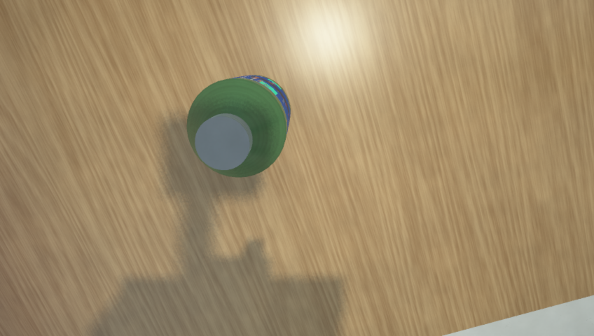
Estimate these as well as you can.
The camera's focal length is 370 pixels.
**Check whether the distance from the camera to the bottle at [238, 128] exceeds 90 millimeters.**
Yep

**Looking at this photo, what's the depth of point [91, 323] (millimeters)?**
~418 millimeters

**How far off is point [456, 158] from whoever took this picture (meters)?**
~0.364 meters

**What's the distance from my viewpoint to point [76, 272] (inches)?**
~15.8 inches

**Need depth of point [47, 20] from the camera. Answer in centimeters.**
~33.5 centimeters

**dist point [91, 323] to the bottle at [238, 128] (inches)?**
~13.8 inches

